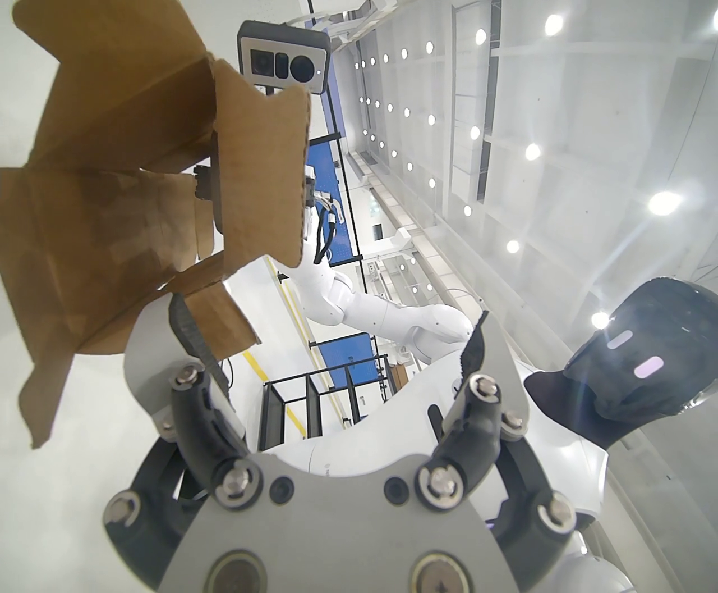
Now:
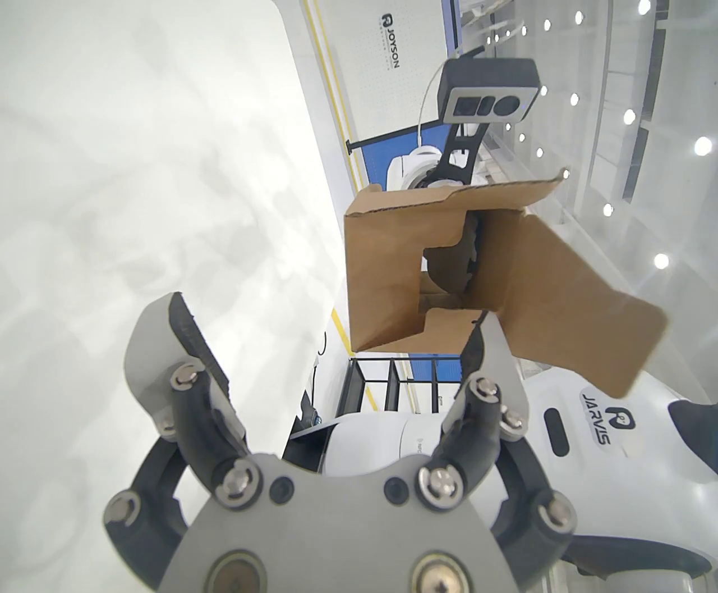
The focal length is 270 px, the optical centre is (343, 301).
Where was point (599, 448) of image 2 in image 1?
hidden
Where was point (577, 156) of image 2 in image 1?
[439, 168]
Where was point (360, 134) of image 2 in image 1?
hidden
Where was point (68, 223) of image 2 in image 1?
out of view
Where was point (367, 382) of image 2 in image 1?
[286, 403]
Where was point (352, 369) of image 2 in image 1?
[268, 394]
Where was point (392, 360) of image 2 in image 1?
[308, 375]
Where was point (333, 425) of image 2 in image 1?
hidden
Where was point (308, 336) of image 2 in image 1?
hidden
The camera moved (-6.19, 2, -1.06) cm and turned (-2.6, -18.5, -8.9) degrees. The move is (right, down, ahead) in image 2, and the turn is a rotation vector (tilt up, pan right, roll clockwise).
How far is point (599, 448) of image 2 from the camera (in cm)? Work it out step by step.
Same point in image 1: hidden, so can't triangulate
Depth by eye ≈ 30.8 cm
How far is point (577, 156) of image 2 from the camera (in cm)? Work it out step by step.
Same point in image 1: (439, 168)
Lens distortion: too large to triangulate
Depth by eye ≈ 415.6 cm
